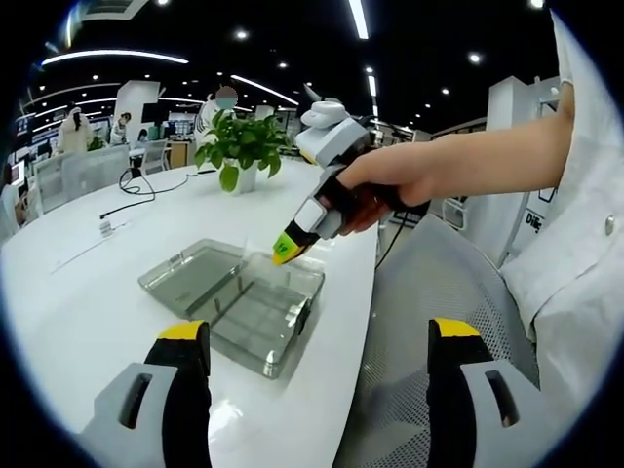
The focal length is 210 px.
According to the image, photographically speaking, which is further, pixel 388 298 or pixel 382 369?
pixel 388 298

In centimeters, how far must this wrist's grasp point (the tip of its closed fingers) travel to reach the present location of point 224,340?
11.4

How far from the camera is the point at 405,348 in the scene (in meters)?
0.200

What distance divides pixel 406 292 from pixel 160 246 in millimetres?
469

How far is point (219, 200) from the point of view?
2.052ft

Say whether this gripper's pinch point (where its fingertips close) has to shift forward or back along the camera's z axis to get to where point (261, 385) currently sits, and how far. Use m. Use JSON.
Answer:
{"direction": "forward", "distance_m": 0.051}

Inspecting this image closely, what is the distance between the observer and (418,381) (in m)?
0.144

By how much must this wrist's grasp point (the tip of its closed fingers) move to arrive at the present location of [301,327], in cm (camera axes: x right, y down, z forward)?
(-2.1, 5.0, 10.4)

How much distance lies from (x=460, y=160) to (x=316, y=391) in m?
0.271

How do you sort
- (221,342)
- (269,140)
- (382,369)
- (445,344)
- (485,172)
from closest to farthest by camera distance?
(445,344) → (485,172) → (221,342) → (382,369) → (269,140)

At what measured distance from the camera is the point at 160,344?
0.200 ft

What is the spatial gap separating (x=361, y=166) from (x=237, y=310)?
0.238m

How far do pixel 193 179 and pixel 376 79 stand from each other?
4.789 meters

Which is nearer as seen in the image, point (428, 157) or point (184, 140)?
point (428, 157)

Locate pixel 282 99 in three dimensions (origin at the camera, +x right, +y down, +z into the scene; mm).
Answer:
(-1026, -3983, 5164)

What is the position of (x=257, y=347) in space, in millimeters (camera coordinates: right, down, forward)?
(-69, 136, 209)

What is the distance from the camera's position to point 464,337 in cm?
7.1

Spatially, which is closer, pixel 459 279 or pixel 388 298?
pixel 459 279

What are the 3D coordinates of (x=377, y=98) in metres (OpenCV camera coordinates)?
(1.673, -3.661, 4.567)

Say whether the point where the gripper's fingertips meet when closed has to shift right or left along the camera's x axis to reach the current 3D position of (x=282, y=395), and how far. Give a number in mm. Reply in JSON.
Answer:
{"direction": "left", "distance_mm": 39}

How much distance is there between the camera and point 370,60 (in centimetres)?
297.1

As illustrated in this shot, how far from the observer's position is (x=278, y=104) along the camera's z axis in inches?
207.71

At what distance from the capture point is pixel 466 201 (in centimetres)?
207.9

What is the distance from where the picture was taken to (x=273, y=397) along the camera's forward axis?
0.513ft

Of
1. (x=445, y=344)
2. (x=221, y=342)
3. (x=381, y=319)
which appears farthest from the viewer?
(x=381, y=319)

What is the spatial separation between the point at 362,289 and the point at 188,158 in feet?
16.113

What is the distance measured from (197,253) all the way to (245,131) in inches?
19.24
